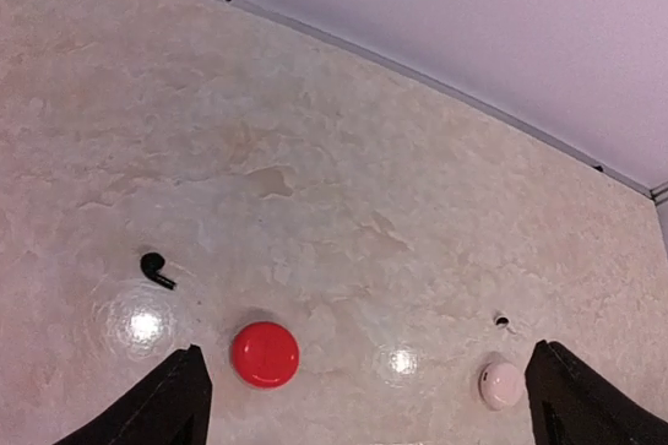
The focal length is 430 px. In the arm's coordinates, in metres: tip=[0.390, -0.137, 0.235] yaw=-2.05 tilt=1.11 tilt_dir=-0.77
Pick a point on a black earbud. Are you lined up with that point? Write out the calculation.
Black earbud: pixel (152, 262)
Spot straight below the gripper: (206, 388)
Offset right in the image ~ -0.049 m
Offset up in the image ~ 0.083 m
Image right, in the arm's axes = (cos(yaw), sin(yaw)) = (cos(-2.05), sin(-2.05)) = (-0.461, -0.887)
Image up, in the arm's axes = (-sin(yaw), cos(yaw)) = (0.887, -0.461)
Move = offset right * image right + offset up * image up = -0.049 * (-0.461, -0.887) + 0.083 * (0.887, -0.461) = (0.096, 0.005) m
Target = tip + move = (0.390, -0.137) + (0.096, 0.005) = (0.486, -0.132) m
Distance to move = sqrt(0.096**2 + 0.005**2) = 0.096 m
Lined up (within 0.02 m)? 0.096 >= 0.02, so no
